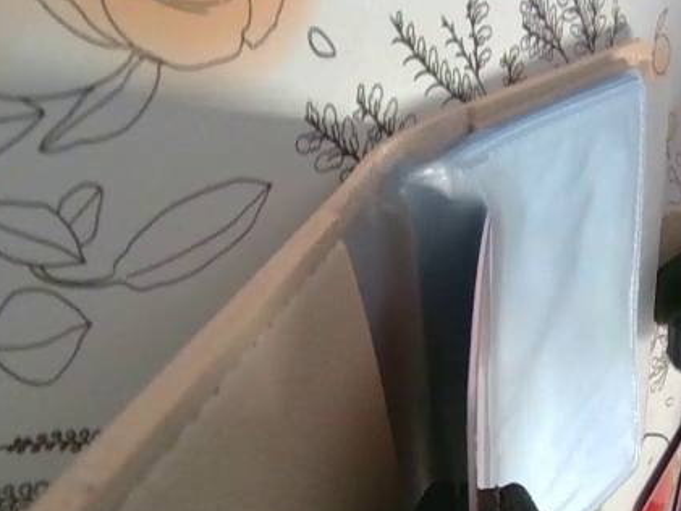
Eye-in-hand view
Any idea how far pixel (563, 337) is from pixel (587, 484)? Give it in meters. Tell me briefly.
About 0.04 meters apart.
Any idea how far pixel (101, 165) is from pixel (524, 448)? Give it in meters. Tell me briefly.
About 0.09 meters apart.
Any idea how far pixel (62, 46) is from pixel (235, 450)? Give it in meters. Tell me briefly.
About 0.05 meters apart.
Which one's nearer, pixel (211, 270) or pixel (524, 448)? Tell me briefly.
The closer one is pixel (211, 270).
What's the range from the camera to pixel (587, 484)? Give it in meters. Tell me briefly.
Around 0.15 meters.
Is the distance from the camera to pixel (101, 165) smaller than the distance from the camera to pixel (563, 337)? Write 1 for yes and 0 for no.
1
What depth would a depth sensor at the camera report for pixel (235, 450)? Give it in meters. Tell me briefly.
Looks like 0.09 meters.
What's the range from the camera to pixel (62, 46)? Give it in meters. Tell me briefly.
Roughly 0.07 meters from the viewpoint.
